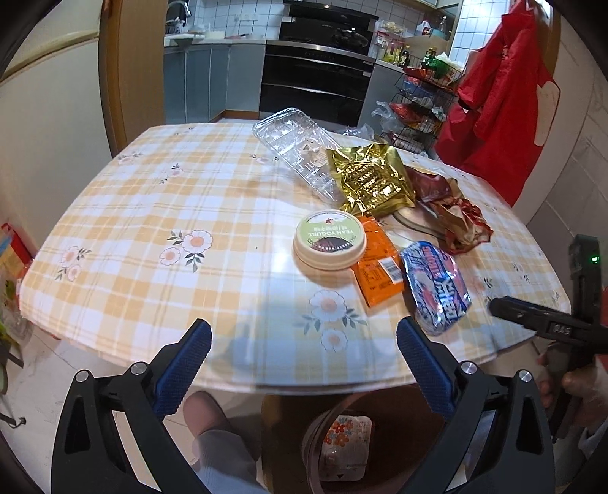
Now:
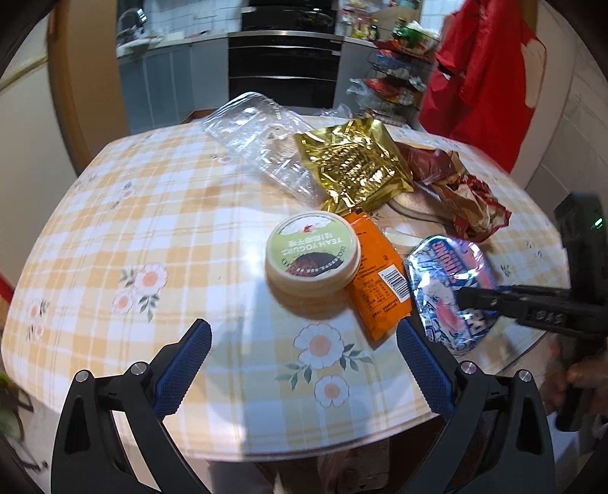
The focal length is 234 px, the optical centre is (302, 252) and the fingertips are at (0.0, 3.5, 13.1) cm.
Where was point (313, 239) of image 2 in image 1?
[332, 229]
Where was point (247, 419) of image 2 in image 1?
[266, 354]
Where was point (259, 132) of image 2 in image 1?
[297, 143]
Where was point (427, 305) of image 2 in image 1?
[417, 287]
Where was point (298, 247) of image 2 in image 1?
[320, 232]
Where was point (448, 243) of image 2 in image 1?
[434, 249]
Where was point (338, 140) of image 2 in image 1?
[359, 159]
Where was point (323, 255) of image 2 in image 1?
[339, 239]
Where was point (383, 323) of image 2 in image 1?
[378, 296]
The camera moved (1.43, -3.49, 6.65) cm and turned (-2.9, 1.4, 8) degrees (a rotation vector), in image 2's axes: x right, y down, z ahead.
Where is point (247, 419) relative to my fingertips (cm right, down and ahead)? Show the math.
In image 1: (266, 354)
Lens distortion: too large to triangulate
Depth ≈ 13.3 cm
Right of the camera ≈ -3.9 cm
Down from the camera ≈ 12.0 cm
Offset = (right, down, depth) − fingertips = (-3.9, 12.0, 13.3) − (0.0, 3.5, 13.1) = (-3.9, 8.5, 0.2) cm
Would the fingertips close on that exact spot? no
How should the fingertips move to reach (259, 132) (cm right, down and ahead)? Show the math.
In image 1: (297, 143)
Lens distortion: too large to triangulate
Depth ≈ 28.3 cm
Right of the camera ≈ -5.8 cm
Down from the camera ≈ -16.2 cm
Offset = (right, down, depth) − fingertips = (-5.8, -16.2, 28.3) − (0.0, 3.5, 13.1) = (-5.8, -19.7, 15.2) cm
Would the fingertips close on that exact spot? no
